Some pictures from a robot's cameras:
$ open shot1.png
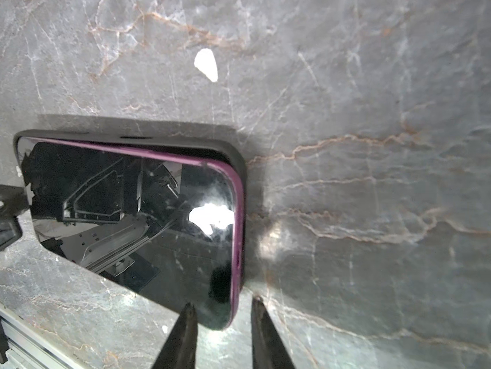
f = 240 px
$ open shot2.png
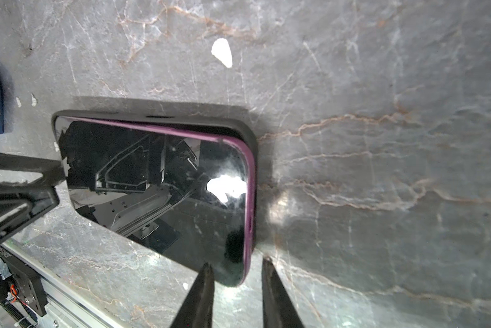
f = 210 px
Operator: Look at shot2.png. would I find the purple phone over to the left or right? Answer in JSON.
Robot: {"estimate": "left"}
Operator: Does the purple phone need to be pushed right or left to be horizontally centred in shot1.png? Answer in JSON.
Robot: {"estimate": "right"}
